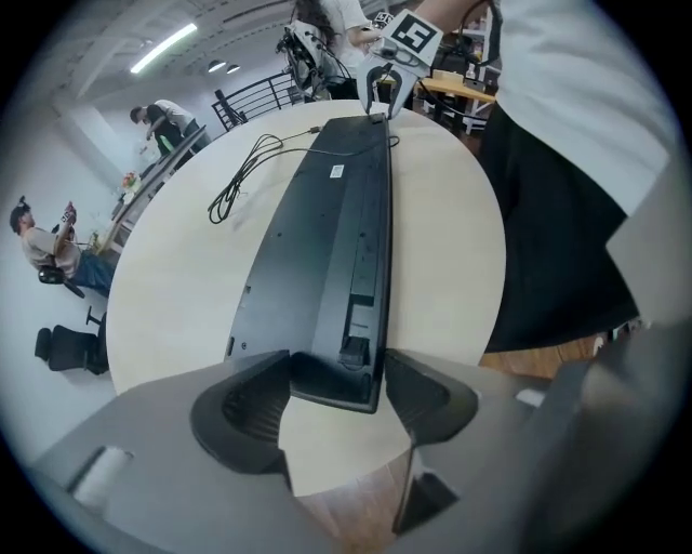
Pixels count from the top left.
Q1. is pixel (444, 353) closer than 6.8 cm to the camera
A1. No

